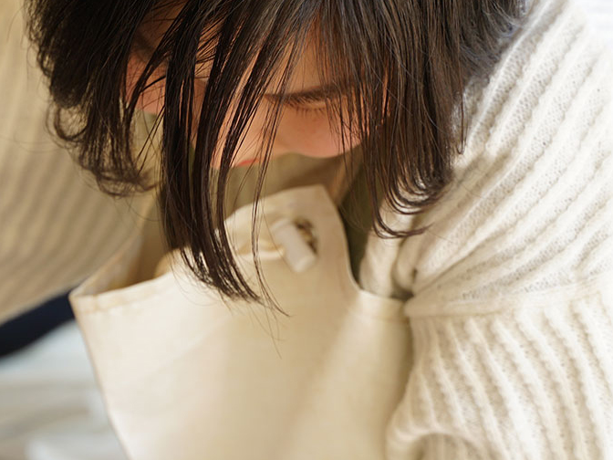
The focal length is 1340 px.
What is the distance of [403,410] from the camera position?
781mm

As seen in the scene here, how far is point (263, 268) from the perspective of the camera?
0.84 meters

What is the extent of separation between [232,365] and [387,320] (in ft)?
0.40

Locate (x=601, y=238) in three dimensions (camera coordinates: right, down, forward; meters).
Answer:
(0.15, 0.01, 0.72)

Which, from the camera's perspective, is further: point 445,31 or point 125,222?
point 125,222

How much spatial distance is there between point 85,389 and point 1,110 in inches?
25.7

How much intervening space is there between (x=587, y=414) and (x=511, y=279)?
3.3 inches

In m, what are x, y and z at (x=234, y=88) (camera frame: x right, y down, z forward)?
(-0.03, -0.06, 0.61)

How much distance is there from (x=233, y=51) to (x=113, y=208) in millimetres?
400

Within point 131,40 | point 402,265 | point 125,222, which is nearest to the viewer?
point 131,40

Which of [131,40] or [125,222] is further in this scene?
[125,222]

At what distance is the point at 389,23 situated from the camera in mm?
628

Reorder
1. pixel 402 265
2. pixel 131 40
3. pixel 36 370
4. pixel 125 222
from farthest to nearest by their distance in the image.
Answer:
pixel 36 370 > pixel 125 222 > pixel 402 265 > pixel 131 40

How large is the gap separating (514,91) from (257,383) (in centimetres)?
27

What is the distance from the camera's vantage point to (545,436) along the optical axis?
74cm

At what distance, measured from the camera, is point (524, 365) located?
727 millimetres

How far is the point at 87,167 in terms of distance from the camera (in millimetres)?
719

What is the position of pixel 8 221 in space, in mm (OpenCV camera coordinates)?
(-220, -7, 976)

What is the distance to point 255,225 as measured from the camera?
2.46ft

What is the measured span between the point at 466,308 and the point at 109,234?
0.35 meters

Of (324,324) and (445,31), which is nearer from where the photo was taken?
(445,31)

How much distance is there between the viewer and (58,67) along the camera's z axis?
66 centimetres

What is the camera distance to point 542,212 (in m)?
0.72
